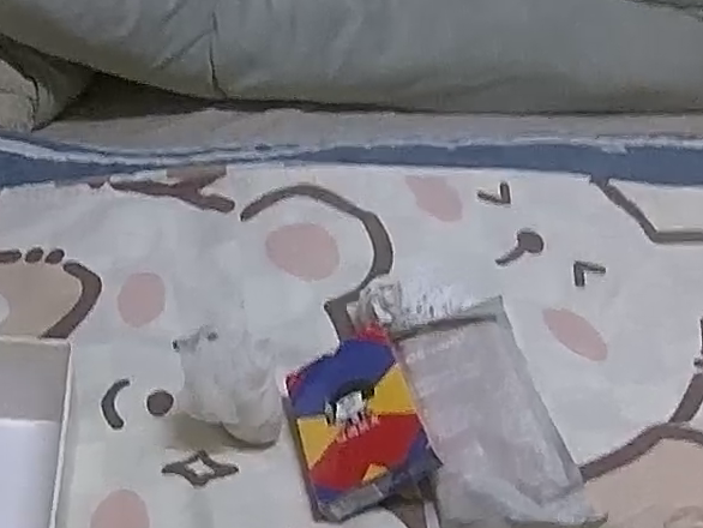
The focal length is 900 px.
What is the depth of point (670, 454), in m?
0.429
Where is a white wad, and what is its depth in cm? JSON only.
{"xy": [228, 379], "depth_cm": 44.0}
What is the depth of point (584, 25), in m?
0.712
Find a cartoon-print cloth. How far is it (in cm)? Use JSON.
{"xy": [641, 250], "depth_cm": 55.0}
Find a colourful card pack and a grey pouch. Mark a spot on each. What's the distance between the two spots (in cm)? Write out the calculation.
Colourful card pack: pixel (361, 423), depth ≈ 42.8 cm
Grey pouch: pixel (491, 429), depth ≈ 41.5 cm
Offset across the image ≈ 6.1 cm
Depth offset = 42.8 − 41.5 = 1.3 cm
Total distance = √(offset across the image² + depth offset²) = √(6.1² + 1.3²) = 6.2 cm
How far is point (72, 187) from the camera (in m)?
0.611
